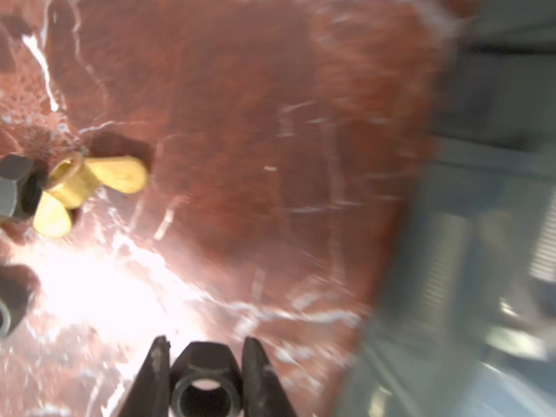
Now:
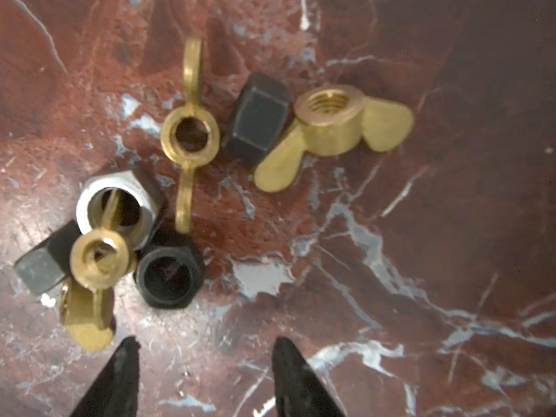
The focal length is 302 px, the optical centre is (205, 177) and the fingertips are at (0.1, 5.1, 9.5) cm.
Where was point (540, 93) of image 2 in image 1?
[247, 126]
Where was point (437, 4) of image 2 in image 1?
[149, 75]
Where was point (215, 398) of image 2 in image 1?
[68, 403]
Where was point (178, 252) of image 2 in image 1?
out of view
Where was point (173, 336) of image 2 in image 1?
[21, 359]
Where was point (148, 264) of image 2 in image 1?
out of view
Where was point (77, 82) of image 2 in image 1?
out of view
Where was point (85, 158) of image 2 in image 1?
out of view
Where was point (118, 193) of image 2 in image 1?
out of view
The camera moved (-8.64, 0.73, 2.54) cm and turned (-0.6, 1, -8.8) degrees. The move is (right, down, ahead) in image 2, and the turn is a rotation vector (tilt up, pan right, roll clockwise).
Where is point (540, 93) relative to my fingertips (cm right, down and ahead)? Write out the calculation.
Match in image 1: (247, 126)
Lens distortion: small
With the camera's turn undone = (247, 126) rotated by (0.6, -1, 8.8) degrees = (249, 130)
Shift in x = 249 - 540 = -291 px
Pixels from centre = 249 - 205 = 44 px
Depth = (focal length · move right - pixels from centre · move ahead) / shift = (302 · (-8.64) - 44 · 2.54) / (-291) = (-2609.28 - 111.76) / (-291) = -2721.04 / (-291) = 9.4 cm
Right of the camera = (x - centre x) · depth / focal length = (540 - 205) · 9.4 / 302 = 10.4 cm
Down from the camera = (y - centre y) · depth / focal length = (93 - 177) · 9.4 / 302 = -2.6 cm
From the fingertips = (right, down, depth) - fingertips = (10.4, -2.6, 9.4) - (0.1, 5.1, 9.5) = (10.3, -7.7, -0.1) cm
Would closing now pinch that exact spot? no
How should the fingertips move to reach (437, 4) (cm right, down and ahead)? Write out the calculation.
Match in image 1: (149, 75)
Lens distortion: small
With the camera's turn undone = (149, 75) rotated by (0.6, -1, 8.8) degrees = (160, 63)
Shift in x = 160 - 437 = -277 px
Pixels from centre = 160 - 205 = -45 px
Depth = (focal length · move right - pixels from centre · move ahead) / shift = (302 · (-8.64) - (-45) · 2.54) / (-277) = (-2609.28 - (-114.3)) / (-277) = -2494.98 / (-277) = 9.0 cm
Right of the camera ≈ 7.0 cm
Down from the camera ≈ -4.8 cm
From the fingertips = (right, down, depth) - fingertips = (7.0, -4.8, 9.0) - (0.1, 5.1, 9.5) = (6.9, -9.9, -0.5) cm
Would closing now pinch that exact spot? no
